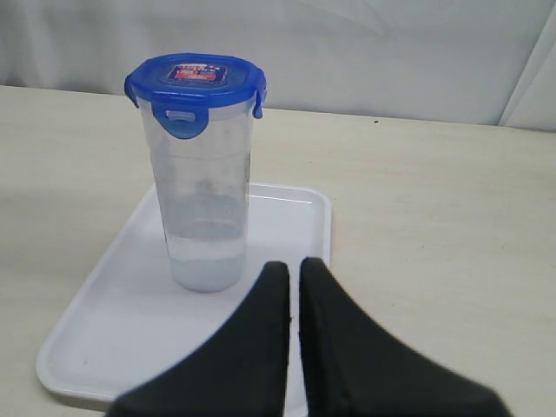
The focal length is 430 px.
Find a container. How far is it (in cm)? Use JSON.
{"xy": [200, 100], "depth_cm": 25.5}
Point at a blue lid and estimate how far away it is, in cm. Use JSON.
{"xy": [192, 82], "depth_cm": 27.1}
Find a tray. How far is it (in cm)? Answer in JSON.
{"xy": [132, 323], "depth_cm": 34.5}
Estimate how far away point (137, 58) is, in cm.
70.0
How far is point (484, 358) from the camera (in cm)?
34.2
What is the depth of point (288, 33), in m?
0.651
